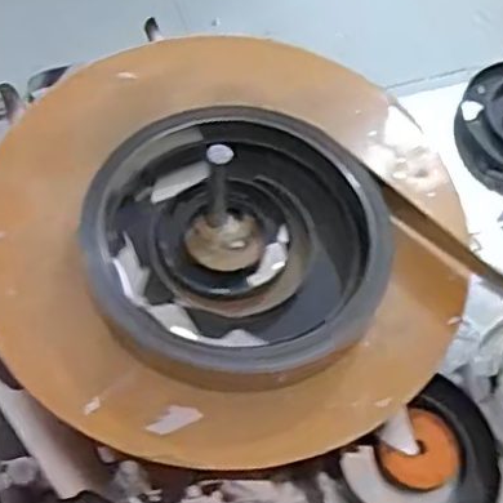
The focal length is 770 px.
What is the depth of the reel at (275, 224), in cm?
59.3
